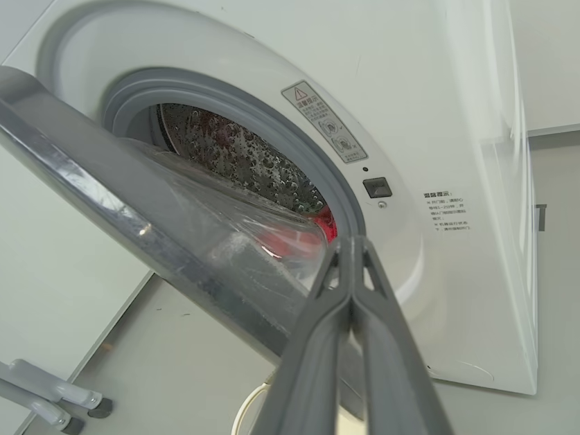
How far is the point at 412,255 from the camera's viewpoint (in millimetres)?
251

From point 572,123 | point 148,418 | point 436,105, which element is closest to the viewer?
point 436,105

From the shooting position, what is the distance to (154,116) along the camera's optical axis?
14.03 inches

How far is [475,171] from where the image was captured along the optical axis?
166 millimetres

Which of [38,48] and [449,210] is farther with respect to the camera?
[38,48]

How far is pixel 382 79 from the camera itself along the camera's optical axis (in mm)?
157

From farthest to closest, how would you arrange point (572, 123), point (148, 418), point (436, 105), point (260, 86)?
point (148, 418), point (572, 123), point (260, 86), point (436, 105)

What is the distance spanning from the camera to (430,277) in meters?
0.253

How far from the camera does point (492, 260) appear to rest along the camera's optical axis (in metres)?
0.204

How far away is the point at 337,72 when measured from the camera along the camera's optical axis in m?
0.167

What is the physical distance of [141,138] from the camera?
0.361 m

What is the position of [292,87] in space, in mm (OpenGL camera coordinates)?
(2, 75, -198)

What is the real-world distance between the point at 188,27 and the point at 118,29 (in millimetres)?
60

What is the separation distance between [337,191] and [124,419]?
0.775m

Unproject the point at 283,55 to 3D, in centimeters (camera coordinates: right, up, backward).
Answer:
(-0.3, 8.3, -17.6)

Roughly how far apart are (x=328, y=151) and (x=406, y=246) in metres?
0.095

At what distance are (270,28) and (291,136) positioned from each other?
7.9 cm

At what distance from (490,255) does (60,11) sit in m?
0.326

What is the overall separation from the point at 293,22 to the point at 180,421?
29.38 inches

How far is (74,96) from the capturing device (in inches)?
12.61

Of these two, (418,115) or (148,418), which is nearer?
(418,115)

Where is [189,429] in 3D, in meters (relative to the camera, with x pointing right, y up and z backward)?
(-0.186, -0.397, -0.662)
